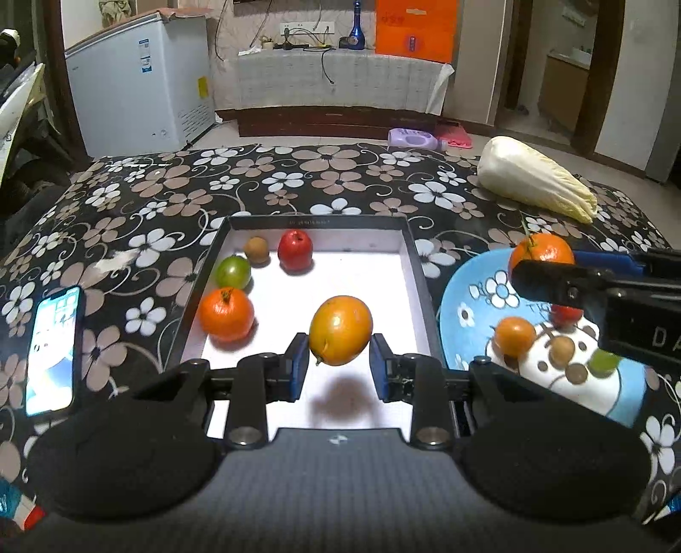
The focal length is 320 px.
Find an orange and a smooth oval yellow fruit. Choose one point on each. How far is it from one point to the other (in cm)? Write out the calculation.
Orange: pixel (537, 246), depth ≈ 14.4 cm
Smooth oval yellow fruit: pixel (341, 327), depth ≈ 14.5 cm
Gap across the image ≈ 11.0 cm
Depth gap = 14.5 − 14.4 = 0.1 cm
Distance = √(gap across the image² + depth gap²) = √(11.0² + 0.1²) = 11.0 cm
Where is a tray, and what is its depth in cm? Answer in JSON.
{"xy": [365, 258], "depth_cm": 31.0}
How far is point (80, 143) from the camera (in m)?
1.465
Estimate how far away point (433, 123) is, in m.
1.614
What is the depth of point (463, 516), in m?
0.037
